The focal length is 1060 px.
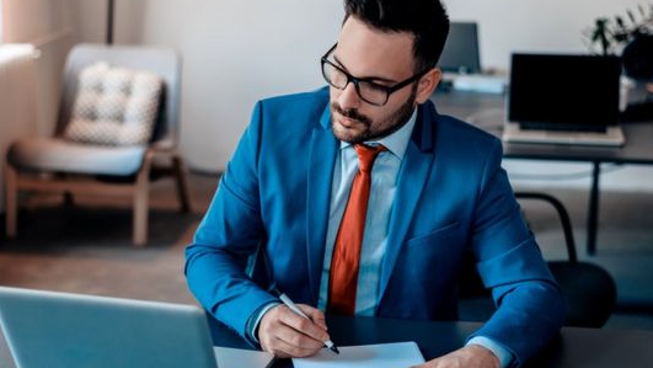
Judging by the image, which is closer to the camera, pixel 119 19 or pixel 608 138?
pixel 608 138

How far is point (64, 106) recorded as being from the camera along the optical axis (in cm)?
515

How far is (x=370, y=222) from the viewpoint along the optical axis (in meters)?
2.07

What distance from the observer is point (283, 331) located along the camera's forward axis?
1729mm

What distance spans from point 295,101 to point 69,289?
2329 millimetres

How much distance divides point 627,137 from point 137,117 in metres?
2.32

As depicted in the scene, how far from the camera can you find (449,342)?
1.83 meters

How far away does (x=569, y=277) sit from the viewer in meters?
2.99

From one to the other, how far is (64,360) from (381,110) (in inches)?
29.2

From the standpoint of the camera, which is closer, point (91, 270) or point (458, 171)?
point (458, 171)

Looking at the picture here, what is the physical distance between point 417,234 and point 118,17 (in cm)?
416

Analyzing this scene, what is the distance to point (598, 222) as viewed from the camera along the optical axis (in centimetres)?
520

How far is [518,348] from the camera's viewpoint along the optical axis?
1.74 meters

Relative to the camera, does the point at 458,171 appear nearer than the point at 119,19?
Yes

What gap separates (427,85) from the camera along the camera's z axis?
6.60 ft

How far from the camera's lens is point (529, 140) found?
3.53m

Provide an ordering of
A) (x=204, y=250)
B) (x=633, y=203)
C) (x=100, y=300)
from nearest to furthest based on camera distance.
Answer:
(x=100, y=300), (x=204, y=250), (x=633, y=203)

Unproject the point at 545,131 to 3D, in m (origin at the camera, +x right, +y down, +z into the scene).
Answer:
(0.75, -0.18, 3.62)

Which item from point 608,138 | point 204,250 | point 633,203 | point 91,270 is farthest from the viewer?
point 633,203

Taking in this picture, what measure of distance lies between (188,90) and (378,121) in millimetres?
4063

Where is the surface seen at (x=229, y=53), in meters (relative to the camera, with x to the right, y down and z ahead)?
(-0.54, -0.72, 5.83)

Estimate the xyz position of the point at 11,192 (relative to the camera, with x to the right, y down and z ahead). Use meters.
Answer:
(-1.44, 0.04, 4.83)

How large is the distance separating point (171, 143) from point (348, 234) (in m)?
3.01
